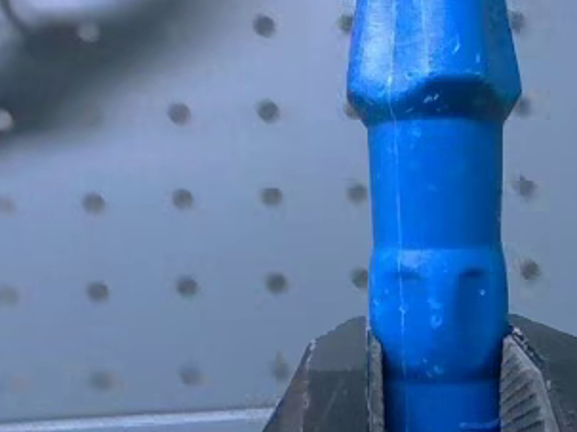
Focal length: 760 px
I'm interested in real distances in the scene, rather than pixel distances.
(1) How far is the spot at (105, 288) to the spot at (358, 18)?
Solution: 0.162 meters
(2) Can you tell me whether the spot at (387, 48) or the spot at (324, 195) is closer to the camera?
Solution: the spot at (387, 48)
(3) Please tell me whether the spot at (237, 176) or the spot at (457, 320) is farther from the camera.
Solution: the spot at (237, 176)
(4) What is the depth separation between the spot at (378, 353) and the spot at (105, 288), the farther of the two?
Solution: 0.151 meters
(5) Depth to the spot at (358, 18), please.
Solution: 0.101 meters
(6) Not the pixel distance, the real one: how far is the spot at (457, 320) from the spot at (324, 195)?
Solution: 0.153 meters
